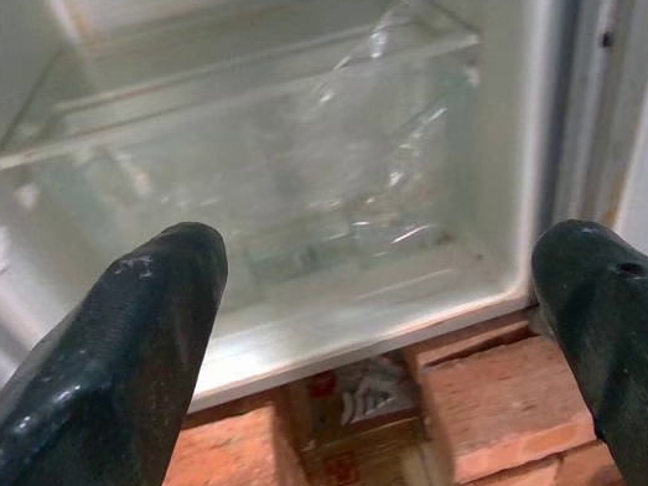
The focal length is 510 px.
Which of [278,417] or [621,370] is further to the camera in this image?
[278,417]

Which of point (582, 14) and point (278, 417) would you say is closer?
point (582, 14)

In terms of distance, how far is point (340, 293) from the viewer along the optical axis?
1.708 ft

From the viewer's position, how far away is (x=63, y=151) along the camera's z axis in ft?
1.27

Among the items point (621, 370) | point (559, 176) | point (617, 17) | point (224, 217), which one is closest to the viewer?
point (621, 370)

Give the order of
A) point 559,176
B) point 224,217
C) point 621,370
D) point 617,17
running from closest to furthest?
point 621,370 → point 617,17 → point 559,176 → point 224,217

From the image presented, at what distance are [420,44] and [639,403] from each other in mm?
374

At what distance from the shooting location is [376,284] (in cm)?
51.9

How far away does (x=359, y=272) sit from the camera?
53.3 cm

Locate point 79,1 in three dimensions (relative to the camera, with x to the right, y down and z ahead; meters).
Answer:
(-0.265, -0.262, 0.553)

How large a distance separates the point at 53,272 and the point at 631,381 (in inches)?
17.21

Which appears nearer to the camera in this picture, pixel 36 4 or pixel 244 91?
pixel 244 91

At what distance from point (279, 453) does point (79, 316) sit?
0.47m

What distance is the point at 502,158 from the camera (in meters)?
0.41

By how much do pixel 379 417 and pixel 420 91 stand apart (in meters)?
0.45

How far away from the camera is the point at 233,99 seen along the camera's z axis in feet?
1.29

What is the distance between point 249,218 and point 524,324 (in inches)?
11.43

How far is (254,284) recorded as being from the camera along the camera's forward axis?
52.6 centimetres

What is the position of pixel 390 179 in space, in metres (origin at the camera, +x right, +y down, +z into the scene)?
(0.063, -0.060, 0.474)

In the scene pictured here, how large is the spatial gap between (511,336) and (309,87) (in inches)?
12.37

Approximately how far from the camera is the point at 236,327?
52.0 centimetres

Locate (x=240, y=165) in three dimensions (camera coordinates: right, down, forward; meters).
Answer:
(-0.070, -0.066, 0.434)

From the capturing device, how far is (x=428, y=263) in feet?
1.72
